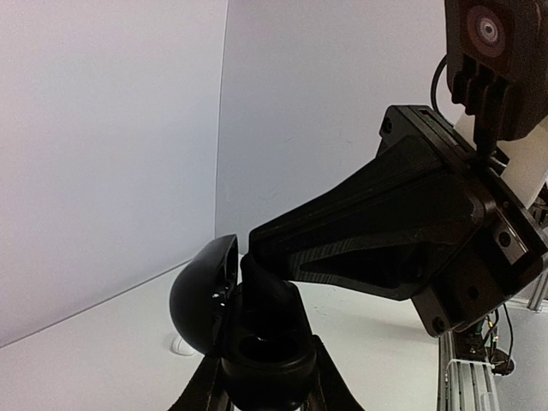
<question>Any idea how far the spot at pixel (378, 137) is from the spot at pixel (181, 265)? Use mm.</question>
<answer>Approximately 663 millimetres</answer>
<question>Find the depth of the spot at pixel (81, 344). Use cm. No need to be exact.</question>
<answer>Approximately 43 centimetres</answer>
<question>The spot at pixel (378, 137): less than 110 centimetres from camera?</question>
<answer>Yes</answer>
